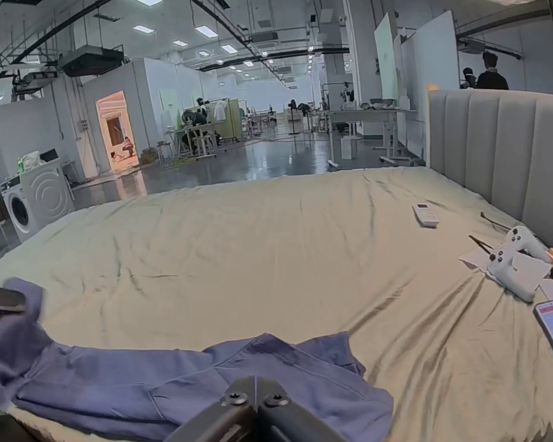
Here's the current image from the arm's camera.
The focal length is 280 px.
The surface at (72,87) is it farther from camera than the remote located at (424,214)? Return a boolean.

True

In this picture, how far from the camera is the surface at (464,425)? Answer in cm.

18.8 cm

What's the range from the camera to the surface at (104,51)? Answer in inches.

209.5 in

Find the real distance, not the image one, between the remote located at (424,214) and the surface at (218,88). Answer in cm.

737.1 cm

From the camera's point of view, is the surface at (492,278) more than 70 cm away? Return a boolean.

False

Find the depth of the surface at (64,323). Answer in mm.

398 mm

